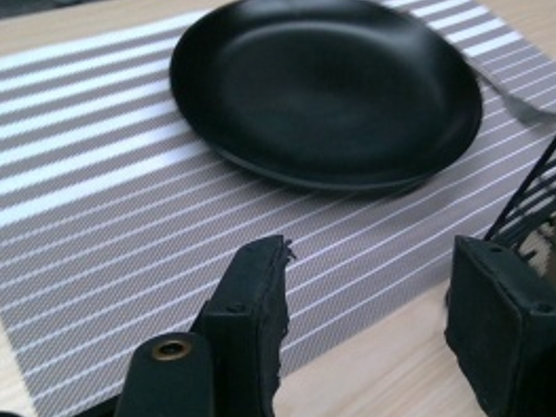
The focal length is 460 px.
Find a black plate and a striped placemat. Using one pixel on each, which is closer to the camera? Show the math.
Black plate: at (326, 92), depth ~ 32.5 cm
Striped placemat: at (113, 214), depth ~ 25.5 cm
Depths: 25.5 < 32.5
Closer to the camera: striped placemat
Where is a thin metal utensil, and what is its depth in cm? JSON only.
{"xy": [523, 109], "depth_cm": 35.0}
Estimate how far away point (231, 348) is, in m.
0.075
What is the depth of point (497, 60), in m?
0.386
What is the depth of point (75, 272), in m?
0.233
